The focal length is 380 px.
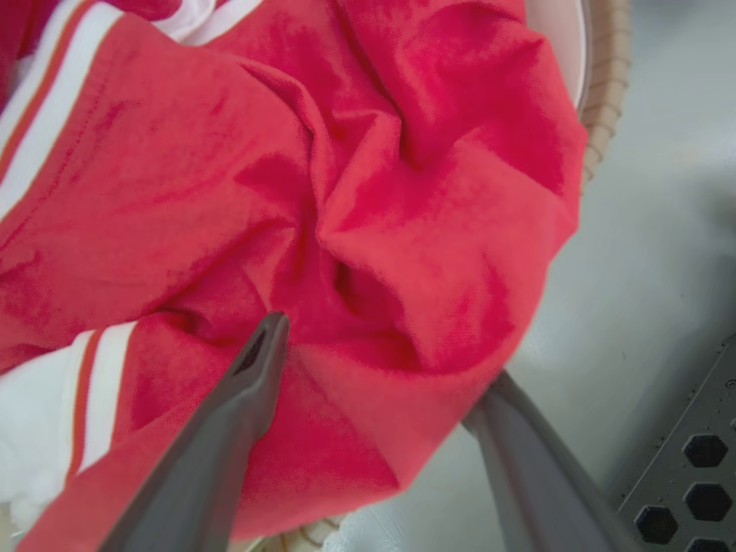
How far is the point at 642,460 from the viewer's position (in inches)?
11.54

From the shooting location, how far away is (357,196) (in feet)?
0.394

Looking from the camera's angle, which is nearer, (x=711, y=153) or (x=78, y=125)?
(x=78, y=125)

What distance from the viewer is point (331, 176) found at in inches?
5.23

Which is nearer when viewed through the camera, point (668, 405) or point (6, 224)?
point (6, 224)

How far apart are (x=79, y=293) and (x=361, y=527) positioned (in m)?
0.256

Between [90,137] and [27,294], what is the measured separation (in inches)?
2.41

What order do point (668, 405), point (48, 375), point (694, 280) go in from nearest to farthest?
point (48, 375) → point (668, 405) → point (694, 280)

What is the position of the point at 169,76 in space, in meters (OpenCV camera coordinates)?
(-0.070, -0.071, 0.131)

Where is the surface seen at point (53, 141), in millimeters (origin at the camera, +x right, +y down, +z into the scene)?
(-107, -46, 123)

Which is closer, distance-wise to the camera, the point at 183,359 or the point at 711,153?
the point at 183,359

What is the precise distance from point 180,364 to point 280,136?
0.287ft

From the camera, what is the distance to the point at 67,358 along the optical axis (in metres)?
0.123

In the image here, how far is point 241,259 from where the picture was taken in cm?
14.1

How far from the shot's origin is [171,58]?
0.430 feet

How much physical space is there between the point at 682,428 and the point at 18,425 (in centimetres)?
41.6

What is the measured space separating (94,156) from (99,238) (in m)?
0.029

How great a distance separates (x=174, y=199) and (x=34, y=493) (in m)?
0.124

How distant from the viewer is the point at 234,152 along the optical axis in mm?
135

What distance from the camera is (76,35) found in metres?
0.118

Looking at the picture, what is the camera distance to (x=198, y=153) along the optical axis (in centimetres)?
13.5

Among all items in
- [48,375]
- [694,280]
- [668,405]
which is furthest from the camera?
[694,280]

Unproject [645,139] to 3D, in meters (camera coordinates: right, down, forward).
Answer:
(0.251, -0.124, 0.342)
